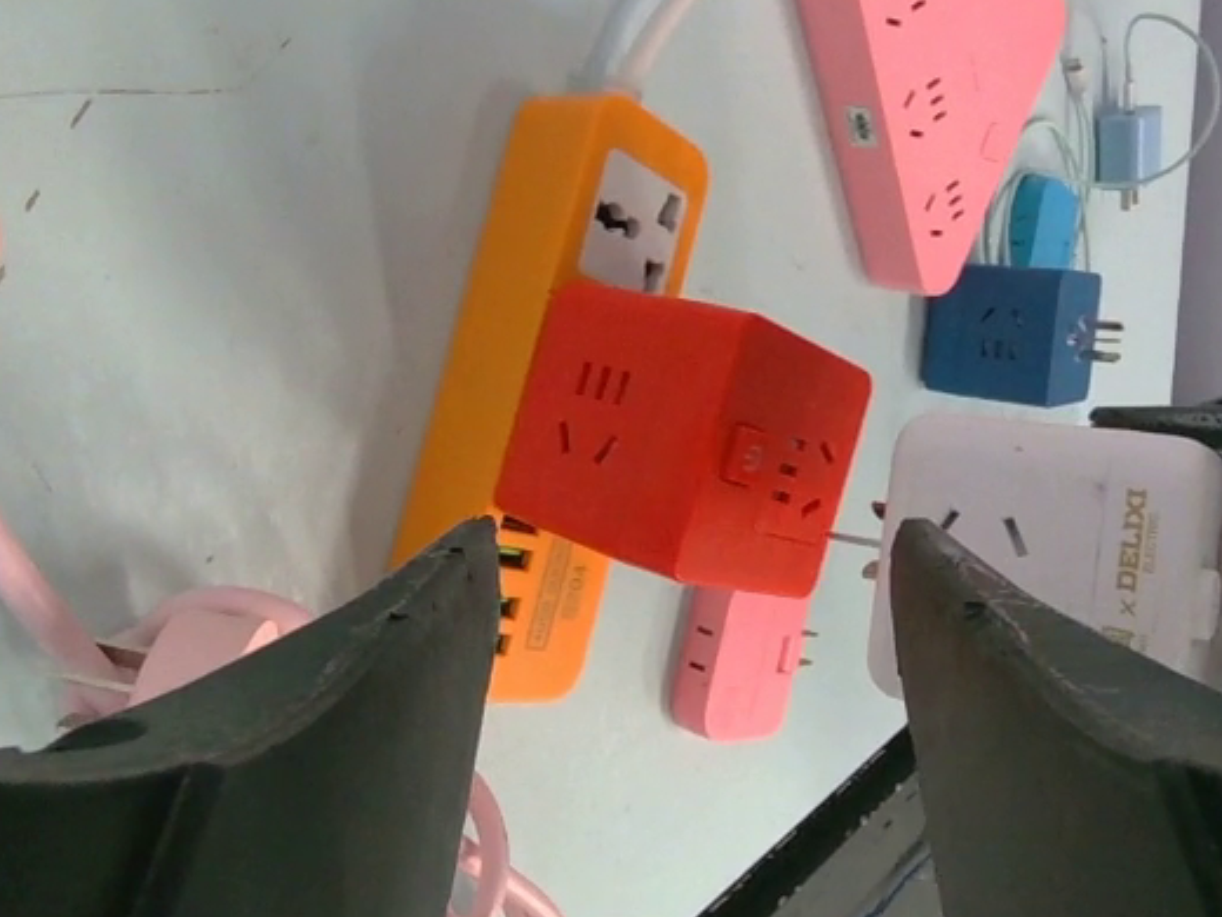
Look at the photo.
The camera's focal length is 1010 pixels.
For the red cube adapter at (687, 424), the width is 80 mm.
The pink power strip at (736, 664) sits 362 mm from the camera.
The red cube adapter at (687, 424) is at a depth of 213 mm.
The straight-line distance between the red cube adapter at (687, 424) and the pink power strip at (736, 664) is 173 mm.
